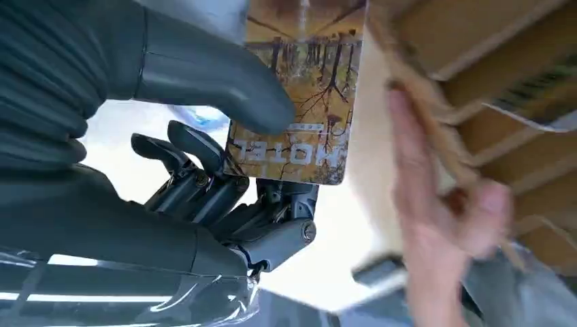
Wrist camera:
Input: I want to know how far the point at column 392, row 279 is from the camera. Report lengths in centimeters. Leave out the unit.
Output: 49.3
